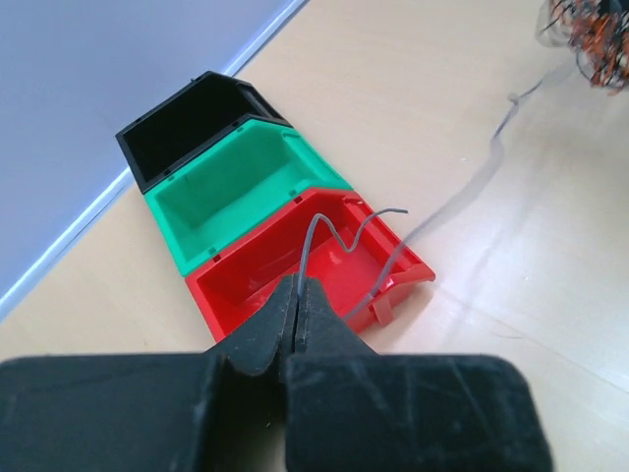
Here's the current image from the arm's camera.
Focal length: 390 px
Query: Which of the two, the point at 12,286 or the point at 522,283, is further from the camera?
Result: My answer is the point at 12,286.
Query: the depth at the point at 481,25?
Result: The depth is 49.3 cm.
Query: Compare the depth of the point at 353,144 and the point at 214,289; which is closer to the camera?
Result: I'd say the point at 214,289.
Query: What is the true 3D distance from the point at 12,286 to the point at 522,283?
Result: That's roughly 60.7 cm.
